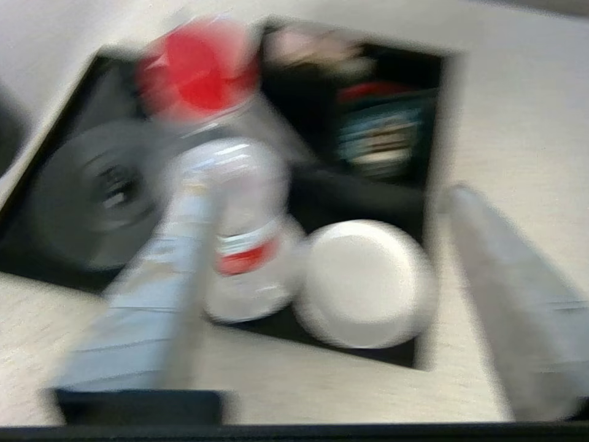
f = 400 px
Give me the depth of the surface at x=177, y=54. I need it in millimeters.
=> roughly 140 mm
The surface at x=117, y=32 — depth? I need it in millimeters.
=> roughly 438 mm
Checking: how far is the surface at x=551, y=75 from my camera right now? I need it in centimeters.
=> roughly 44.5 cm
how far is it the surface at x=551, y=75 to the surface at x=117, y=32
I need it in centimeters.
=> roughly 49.3 cm
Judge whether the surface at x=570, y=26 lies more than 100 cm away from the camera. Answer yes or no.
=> no
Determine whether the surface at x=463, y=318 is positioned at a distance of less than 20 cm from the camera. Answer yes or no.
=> no
